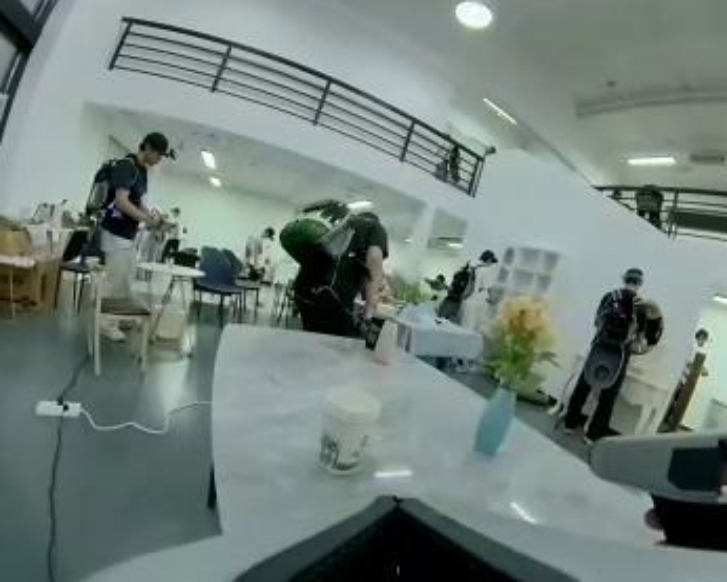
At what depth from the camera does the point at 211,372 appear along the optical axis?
224.8 centimetres

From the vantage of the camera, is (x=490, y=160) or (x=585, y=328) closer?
(x=585, y=328)

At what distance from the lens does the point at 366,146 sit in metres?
4.764

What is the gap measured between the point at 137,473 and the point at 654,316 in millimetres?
4259

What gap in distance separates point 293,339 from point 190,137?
15.182ft

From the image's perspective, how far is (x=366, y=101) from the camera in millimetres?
4709

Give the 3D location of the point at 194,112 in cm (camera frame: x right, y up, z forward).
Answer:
(-221.3, 236.9, 377.7)

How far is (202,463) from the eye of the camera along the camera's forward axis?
1.248 meters

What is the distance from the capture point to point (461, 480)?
0.396 meters

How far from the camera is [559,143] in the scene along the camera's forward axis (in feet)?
18.188

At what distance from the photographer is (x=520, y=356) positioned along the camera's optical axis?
501mm

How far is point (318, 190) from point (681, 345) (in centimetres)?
549.6

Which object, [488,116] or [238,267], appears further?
[488,116]

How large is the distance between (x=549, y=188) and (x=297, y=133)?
361.8 centimetres

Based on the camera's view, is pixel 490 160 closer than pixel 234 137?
No

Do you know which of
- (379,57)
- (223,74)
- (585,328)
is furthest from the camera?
(379,57)

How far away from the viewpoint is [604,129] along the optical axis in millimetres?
5263

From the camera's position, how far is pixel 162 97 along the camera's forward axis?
11.750 feet

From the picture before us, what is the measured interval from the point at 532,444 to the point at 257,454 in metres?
0.550

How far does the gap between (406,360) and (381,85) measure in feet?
16.734

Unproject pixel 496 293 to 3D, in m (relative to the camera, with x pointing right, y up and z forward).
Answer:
(1.902, 0.005, 4.311)

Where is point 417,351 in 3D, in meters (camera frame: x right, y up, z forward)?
(0.300, -0.341, 1.740)

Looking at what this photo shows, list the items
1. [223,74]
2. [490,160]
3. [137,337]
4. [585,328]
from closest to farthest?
[137,337] → [585,328] → [223,74] → [490,160]
